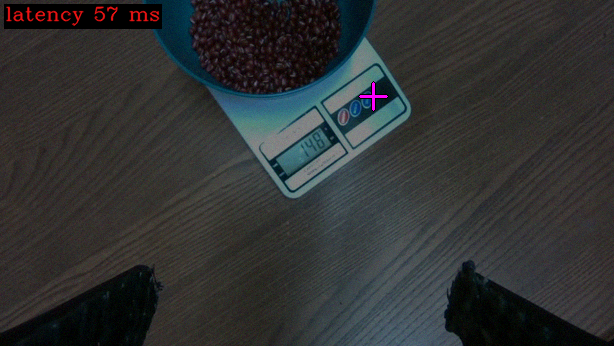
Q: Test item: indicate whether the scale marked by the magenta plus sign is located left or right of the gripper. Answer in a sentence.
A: The side of the gripper that the scale marked by the magenta plus sign is on is the right.
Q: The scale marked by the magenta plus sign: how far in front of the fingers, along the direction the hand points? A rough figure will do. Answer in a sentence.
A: In the gripper's forward direction, the gap from the tips to the scale marked by the magenta plus sign measures 24 centimetres.
